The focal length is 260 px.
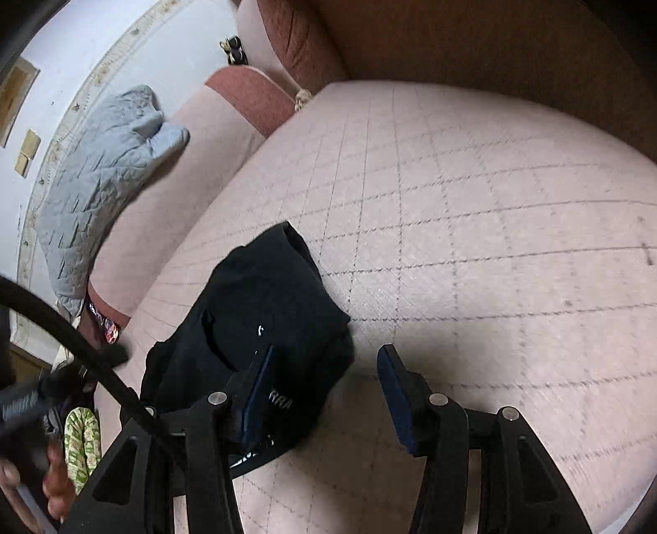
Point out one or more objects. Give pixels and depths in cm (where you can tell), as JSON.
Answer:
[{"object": "pants", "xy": [261, 312]}, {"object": "grey quilted blanket", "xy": [100, 179]}, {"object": "seat", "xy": [494, 246], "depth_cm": 13.9}, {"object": "green patterned cloth", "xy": [83, 445]}]

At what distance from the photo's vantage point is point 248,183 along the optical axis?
41.1 cm

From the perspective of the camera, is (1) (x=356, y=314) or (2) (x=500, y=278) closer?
(2) (x=500, y=278)

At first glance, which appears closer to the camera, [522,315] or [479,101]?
[522,315]

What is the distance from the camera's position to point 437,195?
18.3cm

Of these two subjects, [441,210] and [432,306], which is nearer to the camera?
[432,306]

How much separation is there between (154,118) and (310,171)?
490 mm

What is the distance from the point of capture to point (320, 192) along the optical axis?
27.2 cm

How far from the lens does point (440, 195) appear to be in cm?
18.1

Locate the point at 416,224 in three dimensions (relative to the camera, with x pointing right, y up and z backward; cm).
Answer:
(6.6, 3.2, -18.3)

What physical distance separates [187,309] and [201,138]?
348 mm

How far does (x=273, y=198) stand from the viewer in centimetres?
32.6

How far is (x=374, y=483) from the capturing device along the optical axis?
105mm

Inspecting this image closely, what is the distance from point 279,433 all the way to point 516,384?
0.143 meters

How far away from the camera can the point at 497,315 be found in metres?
0.119

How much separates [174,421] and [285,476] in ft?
0.412

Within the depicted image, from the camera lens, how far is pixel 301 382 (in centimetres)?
14.4

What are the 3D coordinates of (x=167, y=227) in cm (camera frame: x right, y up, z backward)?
(-37.1, 9.6, -49.9)
